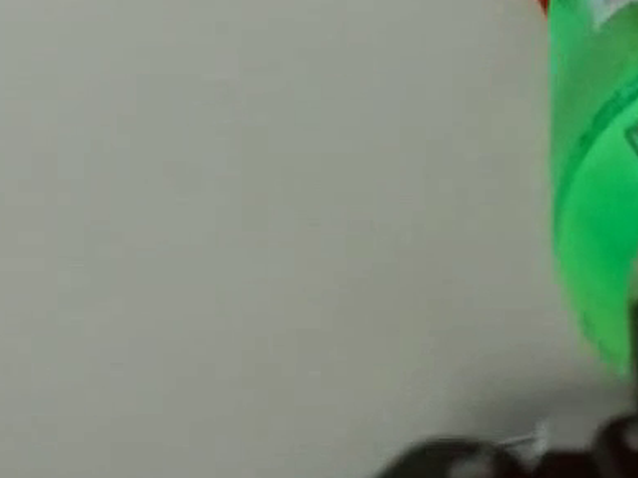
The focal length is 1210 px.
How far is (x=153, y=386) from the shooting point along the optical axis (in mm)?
473

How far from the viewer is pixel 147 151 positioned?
42.1 cm

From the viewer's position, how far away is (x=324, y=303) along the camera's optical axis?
0.442 m

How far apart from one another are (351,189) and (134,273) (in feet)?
0.280

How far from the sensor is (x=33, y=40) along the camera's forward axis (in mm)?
407

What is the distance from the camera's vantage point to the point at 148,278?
0.448 meters

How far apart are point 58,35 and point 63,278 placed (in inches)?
3.62

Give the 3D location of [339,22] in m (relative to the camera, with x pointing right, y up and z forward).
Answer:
(0.007, 0.068, 0.387)

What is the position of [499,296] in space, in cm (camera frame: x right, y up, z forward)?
(6.4, -2.1, 43.0)

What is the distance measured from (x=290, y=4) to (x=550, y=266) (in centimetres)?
12.6

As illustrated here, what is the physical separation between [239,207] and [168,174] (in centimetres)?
2.5

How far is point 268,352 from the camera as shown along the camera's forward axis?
17.98 inches

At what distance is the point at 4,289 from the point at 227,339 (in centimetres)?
7.8

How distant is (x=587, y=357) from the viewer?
43.8cm

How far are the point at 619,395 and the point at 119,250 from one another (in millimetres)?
187

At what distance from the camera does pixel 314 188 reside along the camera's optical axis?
0.419 meters

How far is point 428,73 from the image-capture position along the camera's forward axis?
1.281ft

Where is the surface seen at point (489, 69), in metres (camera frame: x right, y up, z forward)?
(0.054, 0.055, 0.386)
